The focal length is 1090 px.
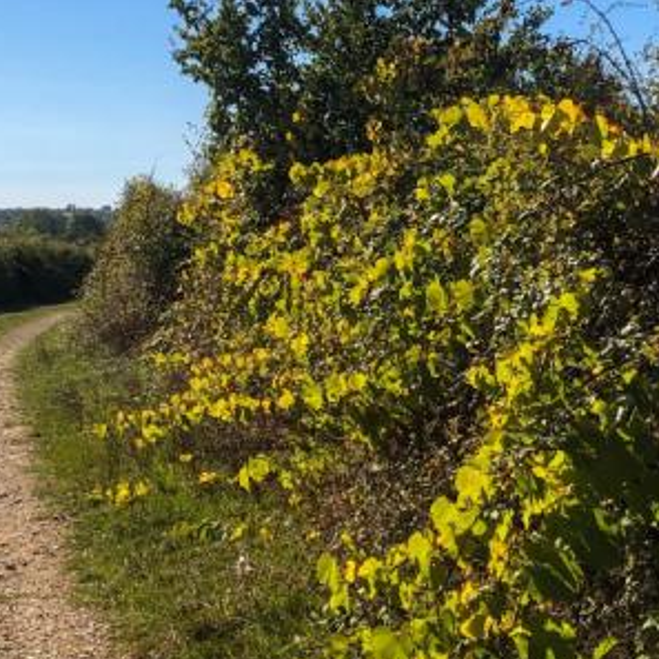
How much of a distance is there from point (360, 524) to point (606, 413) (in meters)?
2.38

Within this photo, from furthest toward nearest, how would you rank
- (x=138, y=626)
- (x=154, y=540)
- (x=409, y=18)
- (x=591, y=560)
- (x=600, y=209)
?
(x=409, y=18)
(x=154, y=540)
(x=138, y=626)
(x=600, y=209)
(x=591, y=560)

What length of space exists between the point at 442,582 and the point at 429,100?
536cm

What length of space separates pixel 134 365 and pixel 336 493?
11961 mm

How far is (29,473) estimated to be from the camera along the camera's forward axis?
41.2ft

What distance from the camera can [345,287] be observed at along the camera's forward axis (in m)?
5.59

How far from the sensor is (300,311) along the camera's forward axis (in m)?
6.04

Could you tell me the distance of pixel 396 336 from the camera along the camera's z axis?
476 centimetres

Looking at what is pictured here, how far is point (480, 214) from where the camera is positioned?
481cm

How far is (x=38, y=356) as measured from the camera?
2461 centimetres

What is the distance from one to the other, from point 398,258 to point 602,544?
193cm

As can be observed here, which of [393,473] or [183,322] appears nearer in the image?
[393,473]

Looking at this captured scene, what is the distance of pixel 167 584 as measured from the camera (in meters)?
7.97

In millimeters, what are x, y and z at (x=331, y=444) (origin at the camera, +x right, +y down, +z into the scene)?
(16, 604, 5919)

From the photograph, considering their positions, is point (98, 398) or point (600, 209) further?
point (98, 398)

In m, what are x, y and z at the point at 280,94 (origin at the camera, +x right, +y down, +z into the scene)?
(-0.66, -3.19, 14.59)

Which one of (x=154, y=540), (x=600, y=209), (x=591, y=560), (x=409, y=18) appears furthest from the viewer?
(x=409, y=18)

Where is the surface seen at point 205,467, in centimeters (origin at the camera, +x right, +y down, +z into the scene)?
(-112, 123, 1016)

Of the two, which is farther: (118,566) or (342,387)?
(118,566)

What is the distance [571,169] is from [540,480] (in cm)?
148

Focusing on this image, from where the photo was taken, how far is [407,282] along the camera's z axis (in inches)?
191

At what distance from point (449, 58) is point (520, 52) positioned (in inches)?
38.8

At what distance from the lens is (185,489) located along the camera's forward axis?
10.4m
